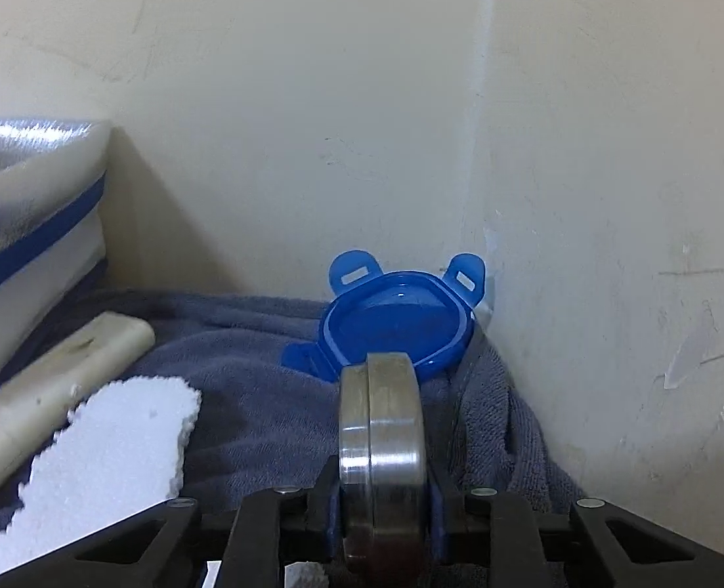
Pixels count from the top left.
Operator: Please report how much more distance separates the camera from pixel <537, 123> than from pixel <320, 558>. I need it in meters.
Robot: The additional distance from the camera to pixel <537, 123>, beyond pixel <320, 558>, is 0.148 m.
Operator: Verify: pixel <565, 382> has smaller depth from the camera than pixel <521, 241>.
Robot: Yes
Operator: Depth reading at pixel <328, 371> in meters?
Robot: Pixel <328, 371> lies at roughly 0.256 m from the camera.
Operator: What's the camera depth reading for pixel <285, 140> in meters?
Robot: The range from the camera to pixel <285, 140> is 0.347 m.
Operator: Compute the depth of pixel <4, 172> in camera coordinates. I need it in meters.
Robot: Measured from the camera, pixel <4, 172> is 0.204 m away.
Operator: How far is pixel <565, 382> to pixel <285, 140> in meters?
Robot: The estimated distance from pixel <285, 140> to pixel <565, 382> is 0.257 m.
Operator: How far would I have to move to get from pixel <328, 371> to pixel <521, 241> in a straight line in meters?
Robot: The Euclidean distance from pixel <328, 371> to pixel <521, 241> measures 0.123 m.
